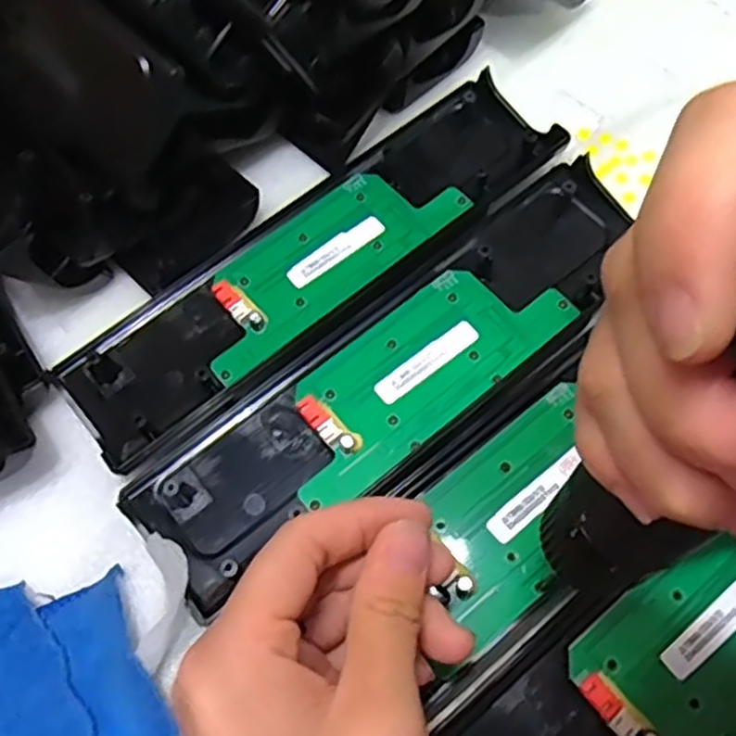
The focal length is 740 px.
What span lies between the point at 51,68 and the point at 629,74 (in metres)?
0.273

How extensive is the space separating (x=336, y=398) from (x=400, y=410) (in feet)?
0.087

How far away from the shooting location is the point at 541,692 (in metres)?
0.252

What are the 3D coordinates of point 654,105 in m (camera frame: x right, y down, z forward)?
(0.141, -0.129, 0.362)

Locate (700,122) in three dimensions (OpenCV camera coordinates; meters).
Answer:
(0.051, -0.038, 0.113)

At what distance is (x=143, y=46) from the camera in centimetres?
28.7

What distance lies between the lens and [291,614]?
19.5 centimetres

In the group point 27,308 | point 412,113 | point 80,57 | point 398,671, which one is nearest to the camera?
point 398,671

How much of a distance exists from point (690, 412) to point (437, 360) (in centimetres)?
18.2

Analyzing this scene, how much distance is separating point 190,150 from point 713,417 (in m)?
0.266

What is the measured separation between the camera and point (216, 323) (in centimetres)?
32.9

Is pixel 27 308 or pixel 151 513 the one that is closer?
pixel 151 513

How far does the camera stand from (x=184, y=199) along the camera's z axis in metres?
0.335

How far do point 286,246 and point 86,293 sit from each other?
0.095 m

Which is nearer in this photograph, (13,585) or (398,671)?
(398,671)

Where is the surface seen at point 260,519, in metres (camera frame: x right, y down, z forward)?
(-0.042, 0.059, 0.287)

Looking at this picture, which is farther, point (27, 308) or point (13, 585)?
point (27, 308)

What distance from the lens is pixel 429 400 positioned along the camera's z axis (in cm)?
29.7

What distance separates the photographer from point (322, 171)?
36.2 centimetres

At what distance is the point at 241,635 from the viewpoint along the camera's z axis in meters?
0.185

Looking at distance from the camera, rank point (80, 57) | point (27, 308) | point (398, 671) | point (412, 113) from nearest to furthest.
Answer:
point (398, 671)
point (80, 57)
point (27, 308)
point (412, 113)

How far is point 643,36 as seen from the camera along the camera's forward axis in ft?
1.246

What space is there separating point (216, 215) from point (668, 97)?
227 millimetres
